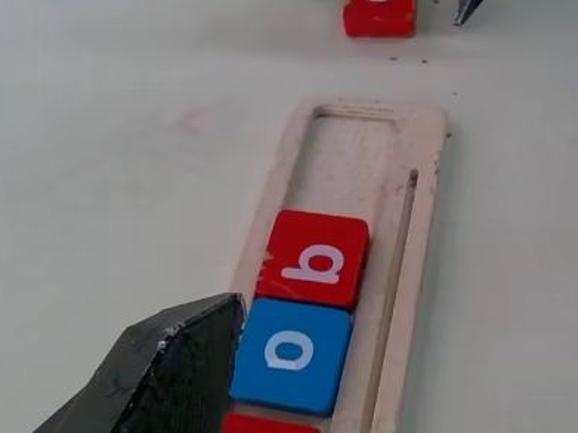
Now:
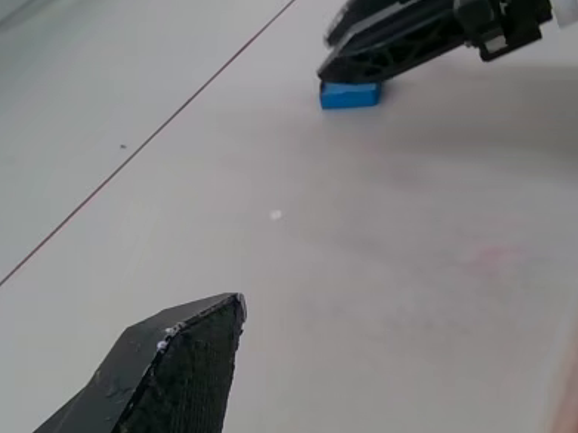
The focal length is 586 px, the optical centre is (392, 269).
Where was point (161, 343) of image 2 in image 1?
on the gripper
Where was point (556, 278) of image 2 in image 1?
[252, 123]
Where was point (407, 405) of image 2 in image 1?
[114, 260]
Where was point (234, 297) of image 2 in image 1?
on the gripper
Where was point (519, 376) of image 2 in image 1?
[217, 214]
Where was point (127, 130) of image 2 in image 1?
out of view
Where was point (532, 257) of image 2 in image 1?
[230, 108]
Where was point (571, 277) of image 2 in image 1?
[265, 120]
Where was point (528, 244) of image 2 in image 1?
[226, 97]
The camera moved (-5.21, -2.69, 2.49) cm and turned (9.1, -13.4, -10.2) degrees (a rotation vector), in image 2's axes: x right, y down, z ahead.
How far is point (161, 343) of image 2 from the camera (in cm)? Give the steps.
In image 1: it moves with the camera, so can't triangulate
Depth ≈ 7.3 cm
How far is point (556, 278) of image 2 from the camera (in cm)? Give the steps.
In image 1: (252, 123)
Lens distortion: small
Corrected for the turn = (252, 123) rotated by (-9.1, 13.4, 10.2) degrees = (411, 212)
Disparity in x = 411 − 556 = -145 px
Pixels from centre = 411 − 392 = 19 px
Depth = (focal length × move right − pixels from centre × move ahead) / disparity = (586 × (-5.21) − 19 × 2.49) / (-145) = (-3053.06 − 47.31) / (-145) = -3100.37 / (-145) = 21.4 cm
